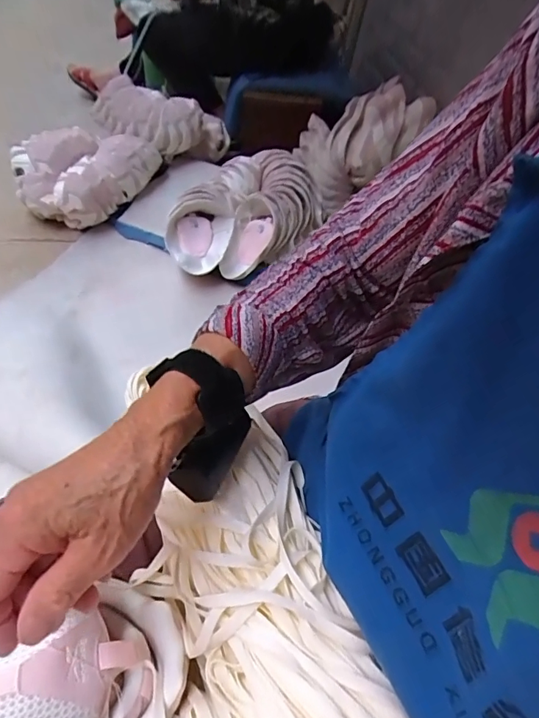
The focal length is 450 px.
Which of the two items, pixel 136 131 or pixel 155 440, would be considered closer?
pixel 155 440

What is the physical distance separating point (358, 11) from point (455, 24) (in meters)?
0.683

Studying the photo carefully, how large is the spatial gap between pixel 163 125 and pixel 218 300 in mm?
598

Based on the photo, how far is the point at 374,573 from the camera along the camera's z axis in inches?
10.43

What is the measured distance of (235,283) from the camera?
1.162m

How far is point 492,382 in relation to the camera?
8.74 inches

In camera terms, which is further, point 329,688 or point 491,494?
point 329,688

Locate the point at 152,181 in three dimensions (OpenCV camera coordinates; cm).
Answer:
(-34.4, -52.4, 133.8)

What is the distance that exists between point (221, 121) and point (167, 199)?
1.162 ft

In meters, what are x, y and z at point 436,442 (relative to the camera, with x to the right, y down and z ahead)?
(0.092, 0.046, 0.250)

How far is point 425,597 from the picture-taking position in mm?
246

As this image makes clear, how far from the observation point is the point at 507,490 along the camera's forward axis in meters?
0.222

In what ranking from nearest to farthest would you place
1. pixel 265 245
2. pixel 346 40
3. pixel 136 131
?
pixel 265 245
pixel 136 131
pixel 346 40

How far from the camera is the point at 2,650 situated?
23.6 cm

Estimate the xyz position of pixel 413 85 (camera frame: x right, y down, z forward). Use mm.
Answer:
(383, -728, 1206)

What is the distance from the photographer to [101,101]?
1.387 m

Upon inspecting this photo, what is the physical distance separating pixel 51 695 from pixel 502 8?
4.975 feet

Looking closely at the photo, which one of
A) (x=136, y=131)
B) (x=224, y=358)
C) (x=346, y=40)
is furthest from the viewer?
(x=346, y=40)

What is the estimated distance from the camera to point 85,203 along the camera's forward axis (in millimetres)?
1211

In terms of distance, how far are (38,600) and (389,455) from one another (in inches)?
7.94

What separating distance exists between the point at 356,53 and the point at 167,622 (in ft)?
6.543

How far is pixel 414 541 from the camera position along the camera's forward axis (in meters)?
0.256

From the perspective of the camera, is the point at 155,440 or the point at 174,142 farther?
the point at 174,142
